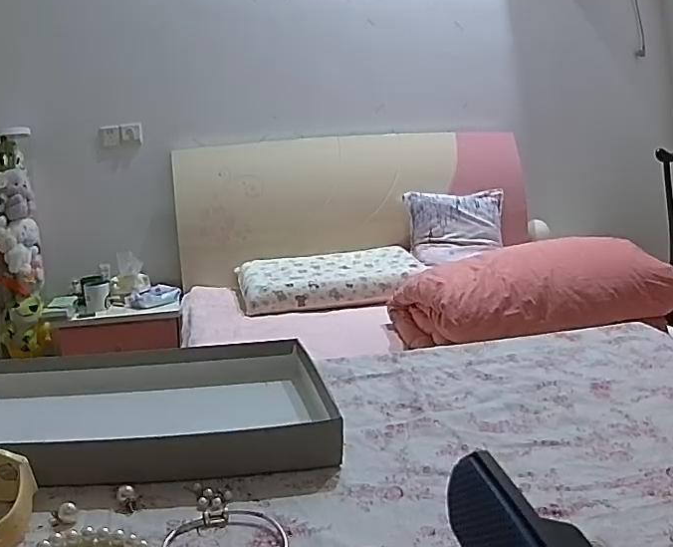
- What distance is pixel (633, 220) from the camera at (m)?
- 2.85 m, roughly.
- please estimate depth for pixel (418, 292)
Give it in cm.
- 156 cm, roughly.
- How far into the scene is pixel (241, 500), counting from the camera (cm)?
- About 36 cm from the camera.
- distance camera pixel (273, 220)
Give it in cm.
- Roughly 240 cm.
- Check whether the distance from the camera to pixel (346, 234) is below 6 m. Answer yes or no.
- yes
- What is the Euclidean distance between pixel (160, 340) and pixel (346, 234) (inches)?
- They're about 33 in apart.
